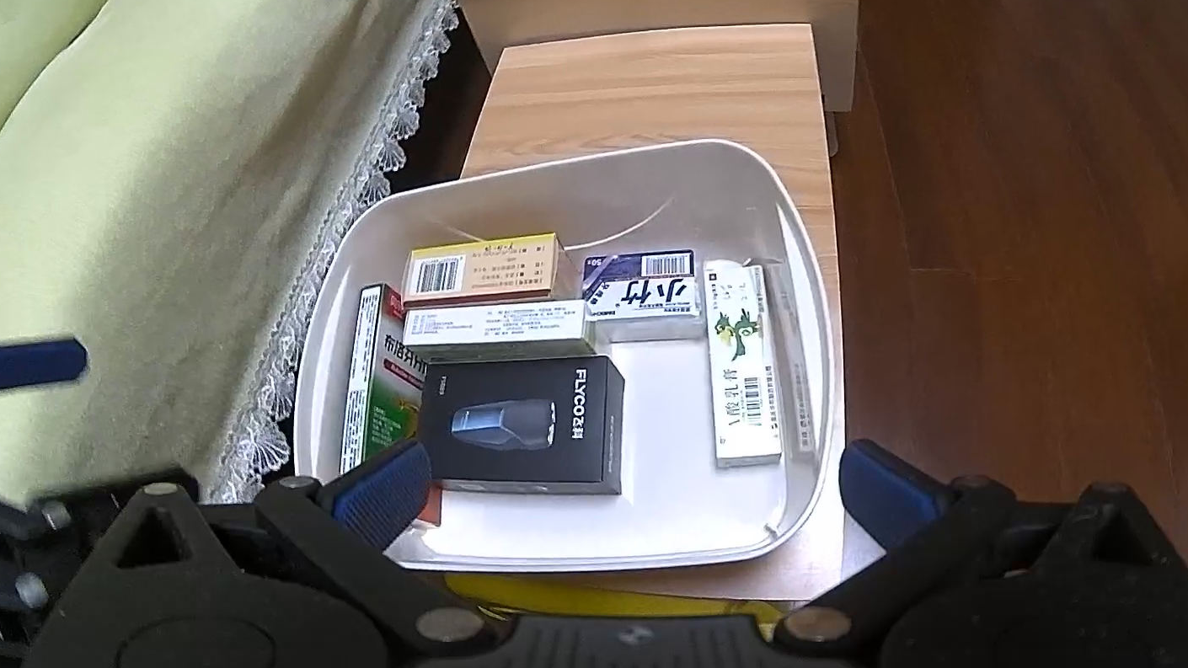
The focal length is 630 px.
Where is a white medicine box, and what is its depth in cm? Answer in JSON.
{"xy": [741, 376], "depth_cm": 39.1}
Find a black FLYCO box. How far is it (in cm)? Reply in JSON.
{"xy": [522, 419], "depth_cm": 38.2}
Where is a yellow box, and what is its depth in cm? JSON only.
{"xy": [480, 271], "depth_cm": 39.4}
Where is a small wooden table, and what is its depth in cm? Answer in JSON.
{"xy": [649, 90], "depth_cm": 55.6}
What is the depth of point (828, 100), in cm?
64.9
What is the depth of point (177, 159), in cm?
40.0
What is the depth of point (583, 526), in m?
0.387
